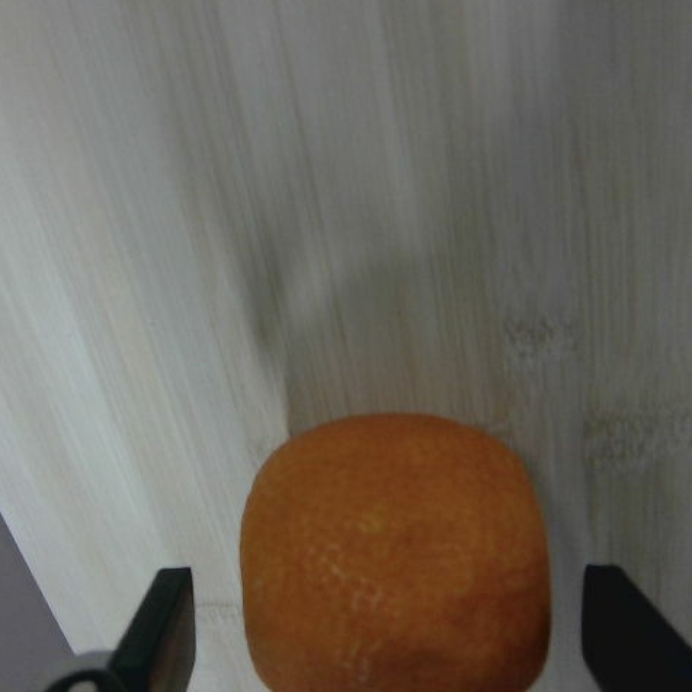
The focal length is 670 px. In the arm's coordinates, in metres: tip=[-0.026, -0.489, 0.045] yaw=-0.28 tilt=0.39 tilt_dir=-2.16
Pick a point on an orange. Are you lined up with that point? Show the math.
Orange: at (393, 540)
Going straight down, the gripper lands at: (388, 506)
Error right in the picture ≈ 0.001 m
Error up in the picture ≈ 0.027 m, after correcting for the viewing angle (in raw pixels, the point is below the landing spot)
Picture right, in the arm's axes = (cos(yaw), sin(yaw)) = (cos(-0.28), sin(-0.28)) = (0.961, -0.276)
Picture up, in the arm's axes = (-sin(yaw), cos(yaw)) = (0.276, 0.961)
Move = error right × picture right + error up × picture up = 0.001 × (0.961, -0.276) + 0.027 × (0.276, 0.961) = (0.008, 0.026) m
Goal = tip + move = (-0.026, -0.489) + (0.008, 0.026) = (-0.018, -0.463) m
Length of the move = √(0.008² + 0.026²) = 0.027 m
Lined up (within 0.02 m)? 0.027 ≥ 0.02, so no
